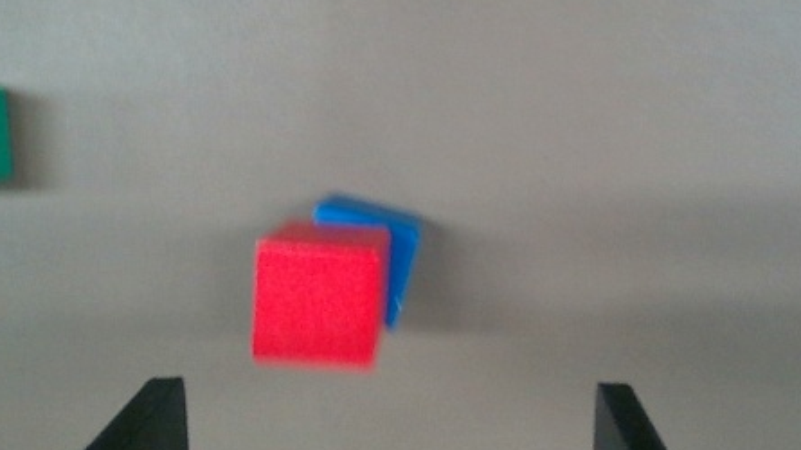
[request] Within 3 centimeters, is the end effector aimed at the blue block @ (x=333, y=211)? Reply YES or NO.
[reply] NO.
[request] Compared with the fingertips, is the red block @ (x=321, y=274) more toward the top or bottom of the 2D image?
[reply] The red block @ (x=321, y=274) is closer to the top edge than the fingertips.
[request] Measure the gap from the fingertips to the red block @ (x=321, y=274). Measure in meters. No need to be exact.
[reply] That's about 0.12 meters.
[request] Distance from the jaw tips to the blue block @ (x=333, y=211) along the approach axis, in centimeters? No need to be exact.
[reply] 18 centimeters in the pointing direction.
